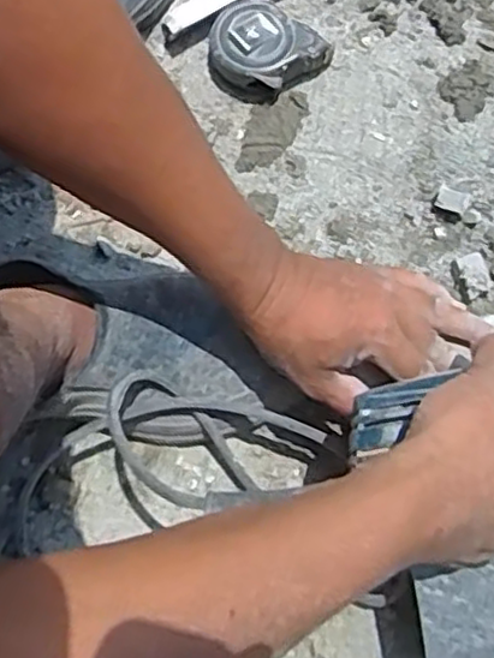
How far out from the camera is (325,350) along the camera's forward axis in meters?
0.431

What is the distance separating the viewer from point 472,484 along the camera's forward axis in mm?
329

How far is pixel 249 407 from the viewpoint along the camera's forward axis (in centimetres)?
51.3

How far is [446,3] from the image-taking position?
58.5 cm

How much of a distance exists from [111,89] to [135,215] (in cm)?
8.4

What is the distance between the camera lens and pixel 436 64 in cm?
57.4

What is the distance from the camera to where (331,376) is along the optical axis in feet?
1.464

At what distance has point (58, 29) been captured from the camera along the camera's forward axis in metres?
0.293

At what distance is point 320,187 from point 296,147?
37mm

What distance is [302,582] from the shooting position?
299 millimetres

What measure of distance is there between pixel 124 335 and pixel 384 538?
0.786 ft

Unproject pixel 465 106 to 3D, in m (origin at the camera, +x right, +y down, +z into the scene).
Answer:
(0.171, -0.174, 0.560)

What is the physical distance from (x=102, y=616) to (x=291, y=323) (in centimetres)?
19.4

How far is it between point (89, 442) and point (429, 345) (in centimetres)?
25.9

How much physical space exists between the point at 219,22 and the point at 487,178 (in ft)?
0.781

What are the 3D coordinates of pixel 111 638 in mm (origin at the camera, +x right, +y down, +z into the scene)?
(-40, 94, 277)

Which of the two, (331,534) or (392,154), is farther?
(392,154)

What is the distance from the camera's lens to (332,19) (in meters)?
0.587

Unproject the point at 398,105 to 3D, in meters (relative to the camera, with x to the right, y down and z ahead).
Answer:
(0.118, -0.177, 0.570)

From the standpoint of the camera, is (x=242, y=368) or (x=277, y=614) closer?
(x=277, y=614)
